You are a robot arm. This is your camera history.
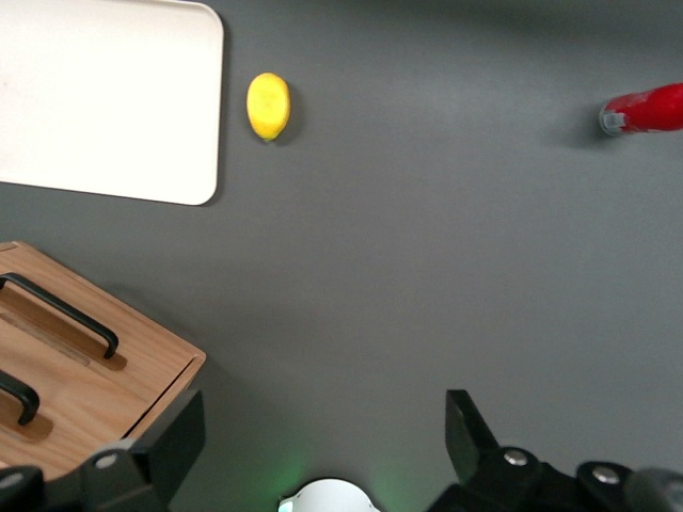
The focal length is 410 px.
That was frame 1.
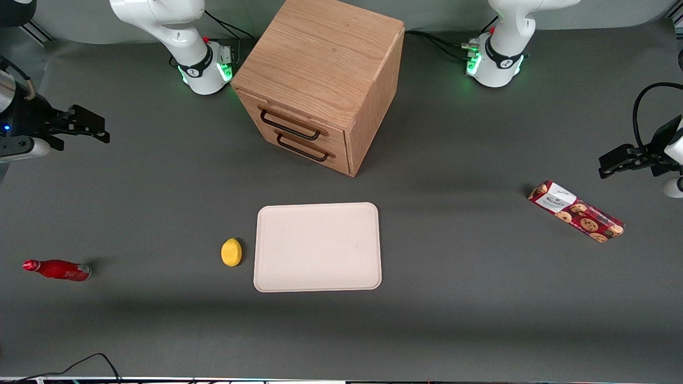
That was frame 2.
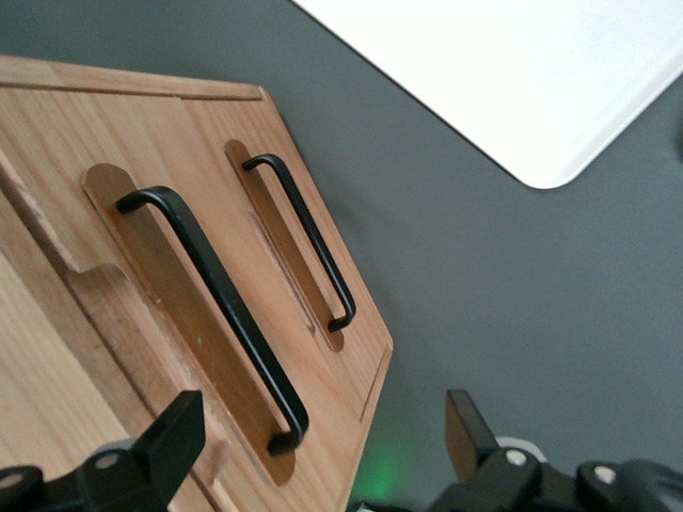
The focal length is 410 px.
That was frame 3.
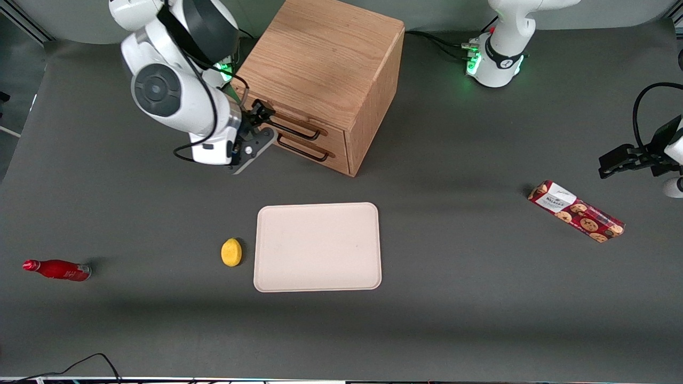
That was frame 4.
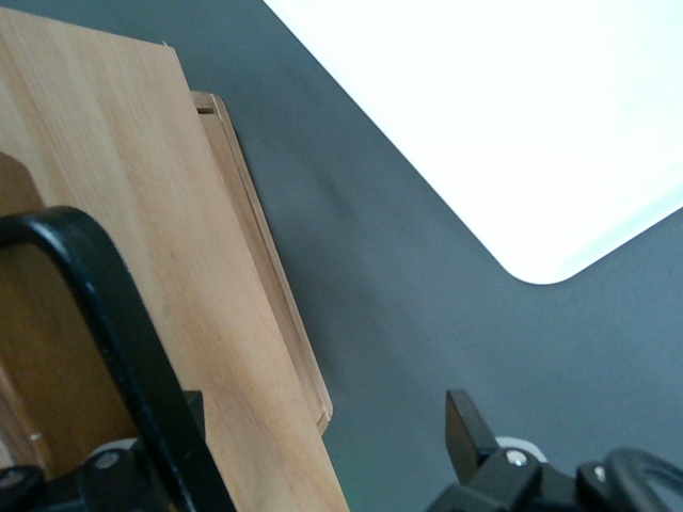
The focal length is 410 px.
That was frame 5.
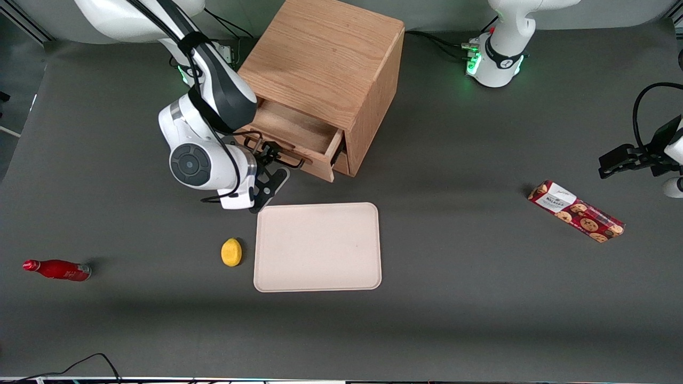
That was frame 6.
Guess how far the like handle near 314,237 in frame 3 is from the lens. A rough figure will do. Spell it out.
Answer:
thirty-five centimetres
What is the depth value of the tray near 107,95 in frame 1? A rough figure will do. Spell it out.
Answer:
fifty-eight centimetres
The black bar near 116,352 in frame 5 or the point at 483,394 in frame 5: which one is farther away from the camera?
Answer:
the point at 483,394 in frame 5
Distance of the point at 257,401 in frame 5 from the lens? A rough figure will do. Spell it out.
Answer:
nineteen centimetres
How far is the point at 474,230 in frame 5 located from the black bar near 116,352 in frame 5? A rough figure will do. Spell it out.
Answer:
twenty-eight centimetres
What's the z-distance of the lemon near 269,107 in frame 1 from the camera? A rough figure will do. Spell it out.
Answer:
fifty-four centimetres
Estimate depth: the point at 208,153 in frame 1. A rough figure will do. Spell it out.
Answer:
fifty-nine centimetres
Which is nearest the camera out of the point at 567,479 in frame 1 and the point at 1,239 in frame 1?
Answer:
the point at 567,479 in frame 1
